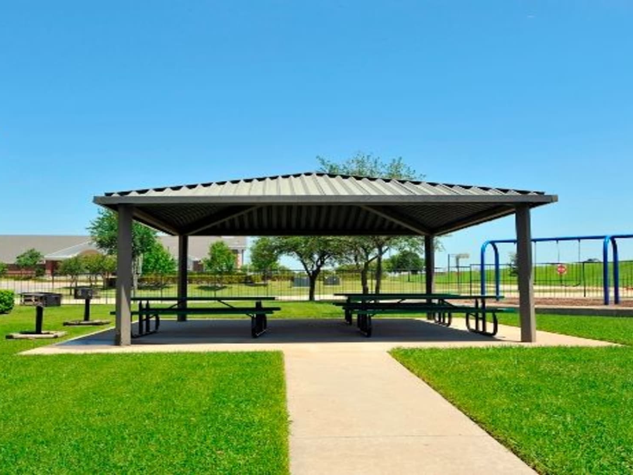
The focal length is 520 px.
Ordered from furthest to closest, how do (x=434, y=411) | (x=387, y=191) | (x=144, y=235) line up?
1. (x=144, y=235)
2. (x=387, y=191)
3. (x=434, y=411)

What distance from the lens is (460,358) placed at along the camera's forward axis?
294 inches

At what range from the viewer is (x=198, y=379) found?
6.05m

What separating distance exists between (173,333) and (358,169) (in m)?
18.3

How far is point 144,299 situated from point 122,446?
6.53 meters

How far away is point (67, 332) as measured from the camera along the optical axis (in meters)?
11.2

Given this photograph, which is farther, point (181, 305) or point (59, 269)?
point (59, 269)

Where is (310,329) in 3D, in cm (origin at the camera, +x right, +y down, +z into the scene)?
(-15, 210, 1181)

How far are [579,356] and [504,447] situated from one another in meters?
4.49

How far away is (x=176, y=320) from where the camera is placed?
48.1 feet

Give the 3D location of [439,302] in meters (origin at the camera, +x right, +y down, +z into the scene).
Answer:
(2.92, 1.55, 12.49)

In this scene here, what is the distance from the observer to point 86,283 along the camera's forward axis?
49046 millimetres

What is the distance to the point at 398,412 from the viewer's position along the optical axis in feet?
15.8

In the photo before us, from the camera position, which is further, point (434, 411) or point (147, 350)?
point (147, 350)

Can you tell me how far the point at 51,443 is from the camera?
373cm

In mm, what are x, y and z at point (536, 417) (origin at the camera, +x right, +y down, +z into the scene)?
(1871, 1531, 4523)

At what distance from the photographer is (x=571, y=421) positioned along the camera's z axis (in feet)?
14.5

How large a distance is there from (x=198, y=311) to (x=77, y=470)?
7.02m

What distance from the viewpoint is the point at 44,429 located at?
13.4 ft

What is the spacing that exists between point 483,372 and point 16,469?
202 inches

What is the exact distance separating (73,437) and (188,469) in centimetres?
122

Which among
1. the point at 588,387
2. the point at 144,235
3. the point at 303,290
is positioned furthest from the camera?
the point at 144,235

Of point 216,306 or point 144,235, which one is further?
point 144,235
